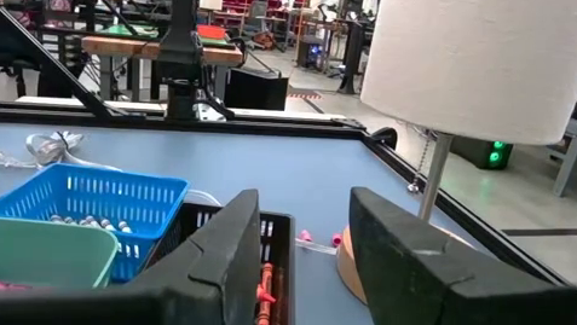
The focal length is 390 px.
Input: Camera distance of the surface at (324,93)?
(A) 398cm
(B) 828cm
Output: A
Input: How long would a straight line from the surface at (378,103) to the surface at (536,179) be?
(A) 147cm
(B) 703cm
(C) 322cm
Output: C
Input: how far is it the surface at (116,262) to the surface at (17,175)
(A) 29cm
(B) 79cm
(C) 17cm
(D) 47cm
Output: A
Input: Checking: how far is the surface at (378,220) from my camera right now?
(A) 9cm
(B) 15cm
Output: A
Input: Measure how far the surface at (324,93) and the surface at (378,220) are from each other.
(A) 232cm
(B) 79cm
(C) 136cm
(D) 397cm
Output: D
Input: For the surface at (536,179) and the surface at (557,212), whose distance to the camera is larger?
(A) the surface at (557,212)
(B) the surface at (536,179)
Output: B
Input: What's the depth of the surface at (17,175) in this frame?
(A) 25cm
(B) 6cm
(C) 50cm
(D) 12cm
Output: C
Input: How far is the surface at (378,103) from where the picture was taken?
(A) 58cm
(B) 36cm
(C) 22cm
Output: B
